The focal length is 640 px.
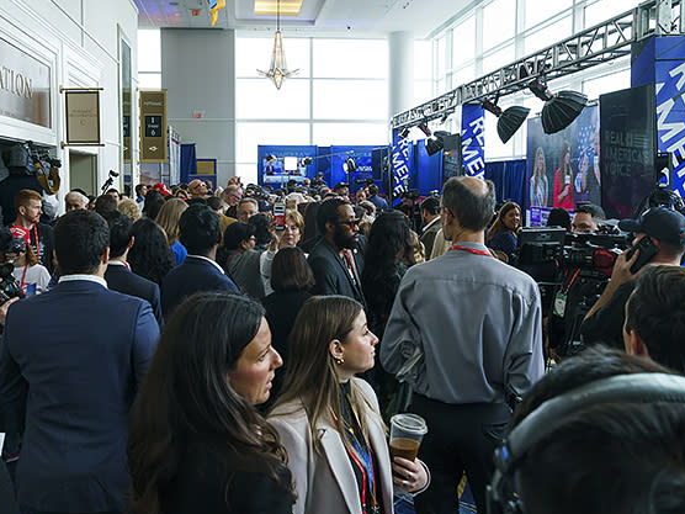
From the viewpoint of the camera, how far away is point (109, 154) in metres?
10.5

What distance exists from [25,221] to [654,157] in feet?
17.9

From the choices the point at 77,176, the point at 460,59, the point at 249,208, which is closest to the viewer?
the point at 249,208

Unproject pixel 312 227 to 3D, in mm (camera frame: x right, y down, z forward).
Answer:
(-268, -258, 5601)

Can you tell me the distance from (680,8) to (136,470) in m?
6.70

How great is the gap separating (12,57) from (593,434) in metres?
6.72

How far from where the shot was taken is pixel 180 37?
20.2 metres

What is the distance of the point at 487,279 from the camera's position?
2463 mm

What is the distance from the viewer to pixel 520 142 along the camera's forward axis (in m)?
16.7

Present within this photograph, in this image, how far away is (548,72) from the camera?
346 inches

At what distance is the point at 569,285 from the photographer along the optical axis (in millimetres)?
3646

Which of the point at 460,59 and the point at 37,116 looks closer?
the point at 37,116

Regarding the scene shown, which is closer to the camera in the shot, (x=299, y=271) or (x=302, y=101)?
(x=299, y=271)

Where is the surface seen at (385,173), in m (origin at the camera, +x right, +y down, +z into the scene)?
(1.22, -2.45, 18.96)

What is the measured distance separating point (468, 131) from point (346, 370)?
35.7ft

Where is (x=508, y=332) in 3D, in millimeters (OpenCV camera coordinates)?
(614, 280, 2473)

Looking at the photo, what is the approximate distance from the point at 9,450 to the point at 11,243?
68.9 inches

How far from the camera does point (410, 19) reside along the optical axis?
19.6 metres

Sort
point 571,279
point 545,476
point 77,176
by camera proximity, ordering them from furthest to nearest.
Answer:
point 77,176, point 571,279, point 545,476

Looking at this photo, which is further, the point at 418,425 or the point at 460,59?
the point at 460,59

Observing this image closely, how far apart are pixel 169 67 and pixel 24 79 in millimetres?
14987

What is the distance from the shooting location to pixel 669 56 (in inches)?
247

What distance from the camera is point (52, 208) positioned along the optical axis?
5.31 meters
